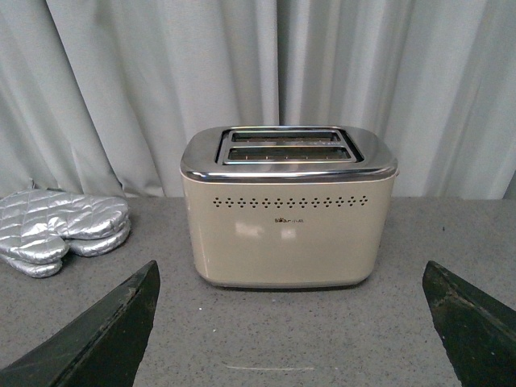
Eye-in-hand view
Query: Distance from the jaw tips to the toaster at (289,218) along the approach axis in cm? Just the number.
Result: 22.4
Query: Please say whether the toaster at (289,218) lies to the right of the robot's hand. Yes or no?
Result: yes
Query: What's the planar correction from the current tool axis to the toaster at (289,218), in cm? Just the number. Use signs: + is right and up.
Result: 2.6, -13.2
